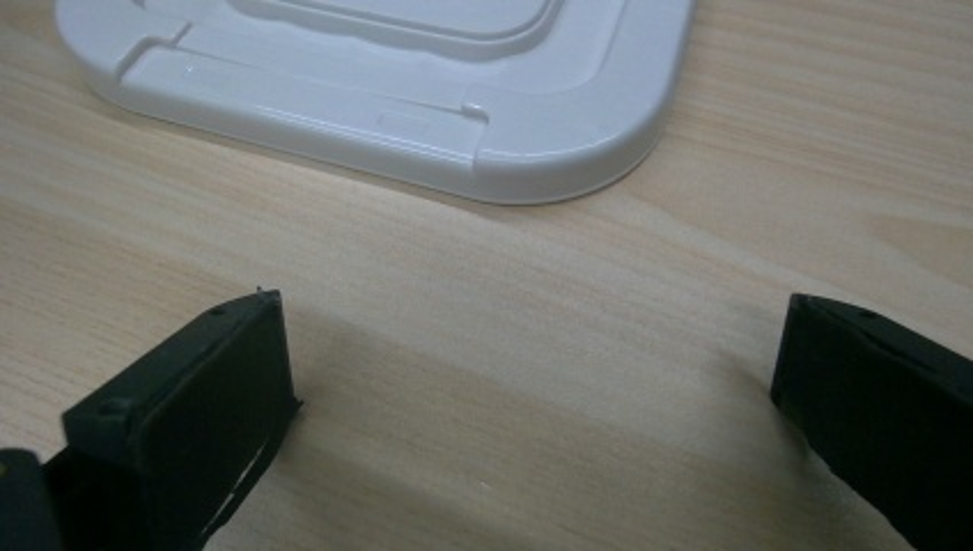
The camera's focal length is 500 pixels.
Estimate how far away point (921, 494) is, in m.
0.06
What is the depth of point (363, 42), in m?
0.13
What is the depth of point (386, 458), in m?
0.09
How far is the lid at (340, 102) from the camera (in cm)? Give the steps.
Actual size ~ 13.9 cm
Endpoints: (113, 102), (664, 102)
Apparent size = 664 - 113 = 551 px
Distance from the camera = focal length * actual size / apparent size = 500 * 13.9 / 551 = 12.6 cm
